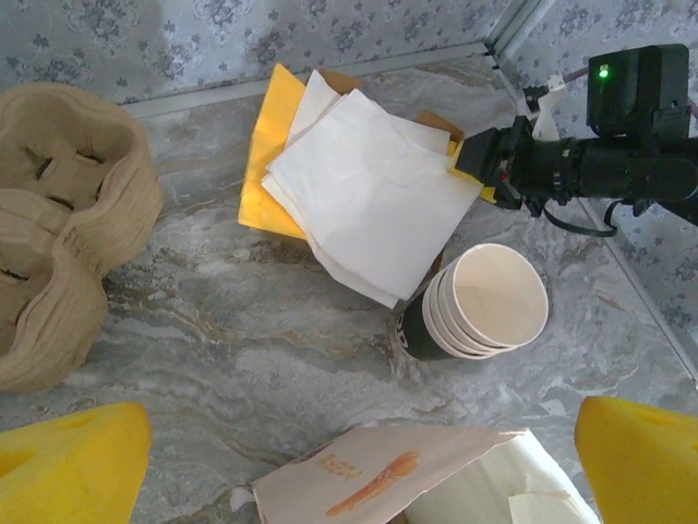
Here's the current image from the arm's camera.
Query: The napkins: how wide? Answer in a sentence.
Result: The real width of the napkins is roughly 196 mm.
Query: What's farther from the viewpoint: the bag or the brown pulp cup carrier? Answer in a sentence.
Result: Of the bag and the brown pulp cup carrier, the more distant from the viewpoint is the brown pulp cup carrier.
